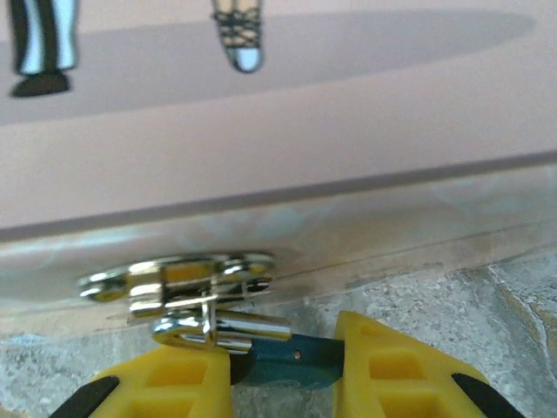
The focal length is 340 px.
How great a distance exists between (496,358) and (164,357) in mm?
101

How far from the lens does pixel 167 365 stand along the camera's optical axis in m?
0.07

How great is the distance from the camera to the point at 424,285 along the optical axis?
0.12m

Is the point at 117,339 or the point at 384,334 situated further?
the point at 117,339

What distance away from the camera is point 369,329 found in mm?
83

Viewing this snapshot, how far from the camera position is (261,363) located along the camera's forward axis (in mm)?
74

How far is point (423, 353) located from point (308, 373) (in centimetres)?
2.6

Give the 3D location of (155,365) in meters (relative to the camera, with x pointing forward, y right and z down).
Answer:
(0.070, -0.026, 0.032)

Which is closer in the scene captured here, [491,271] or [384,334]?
[384,334]

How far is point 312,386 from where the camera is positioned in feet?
0.28

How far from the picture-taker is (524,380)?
0.10m

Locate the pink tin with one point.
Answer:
(262, 174)

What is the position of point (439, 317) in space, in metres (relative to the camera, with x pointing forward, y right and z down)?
(0.111, 0.053, 0.036)

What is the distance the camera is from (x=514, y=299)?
0.374 ft

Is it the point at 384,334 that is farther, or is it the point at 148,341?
the point at 148,341

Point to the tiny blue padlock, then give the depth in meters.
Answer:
(291, 357), 0.076 meters

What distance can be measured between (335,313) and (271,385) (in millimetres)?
37

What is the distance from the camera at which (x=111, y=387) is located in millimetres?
61
